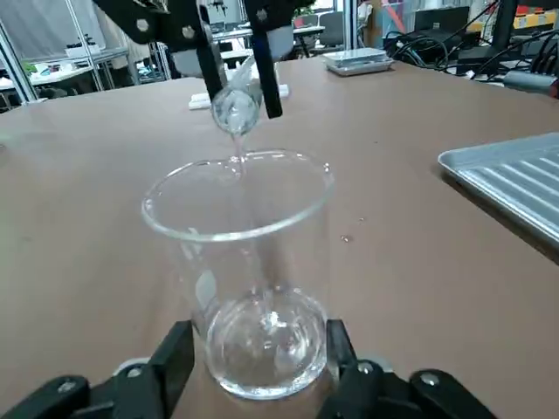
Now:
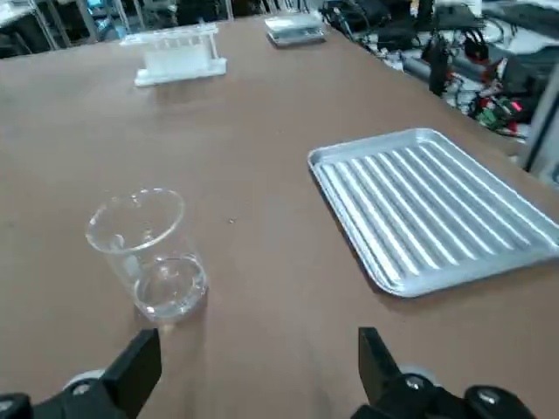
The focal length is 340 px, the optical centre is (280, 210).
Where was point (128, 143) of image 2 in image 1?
[184, 154]
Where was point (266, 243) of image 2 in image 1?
[420, 268]
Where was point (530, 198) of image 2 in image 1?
out of view
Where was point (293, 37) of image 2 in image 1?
[358, 66]
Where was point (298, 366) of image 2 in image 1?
out of view
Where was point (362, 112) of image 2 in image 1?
[477, 120]
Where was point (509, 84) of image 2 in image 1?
out of view
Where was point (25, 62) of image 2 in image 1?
[78, 98]
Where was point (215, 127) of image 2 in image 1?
[290, 138]
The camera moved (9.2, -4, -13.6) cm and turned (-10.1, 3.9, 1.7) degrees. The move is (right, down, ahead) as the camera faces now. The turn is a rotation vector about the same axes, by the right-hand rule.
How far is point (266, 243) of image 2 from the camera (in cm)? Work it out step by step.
Same point in image 1: (420, 268)
Lens distortion: small
With the camera's turn undone = (420, 268) rotated by (10.1, -3.9, -1.7) degrees = (393, 203)
Disparity in x = 393 - 266 = 127 px
Pixels from centre = 393 - 280 = 113 px
Depth = (focal length * move right - pixels from centre * move ahead) / disparity = (340 * 9.2 - 113 * (-13.6)) / 127 = (3128 - (-1536.8)) / 127 = 4664.8 / 127 = 36.7 cm
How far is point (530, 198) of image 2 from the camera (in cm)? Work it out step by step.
Same point in image 1: out of view, so can't triangulate
Estimated depth ≈ 37.6 cm
